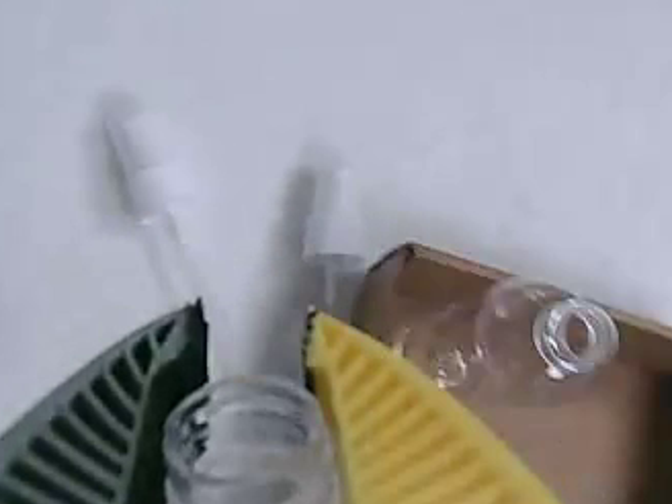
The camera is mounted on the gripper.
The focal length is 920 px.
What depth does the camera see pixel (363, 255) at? The distance between the lens and pixel (363, 255) is 37.7 centimetres.
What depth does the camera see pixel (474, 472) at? The distance between the lens and pixel (474, 472) is 10.3 centimetres.
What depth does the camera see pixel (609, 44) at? The distance between the lens and pixel (609, 44) is 43.2 centimetres.
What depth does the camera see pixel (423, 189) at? The distance between the lens and pixel (423, 189) is 39.1 centimetres.
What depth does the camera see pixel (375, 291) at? The distance between the lens and pixel (375, 291) is 35.8 centimetres.
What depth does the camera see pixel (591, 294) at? The distance between the lens and pixel (591, 294) is 40.3 centimetres.
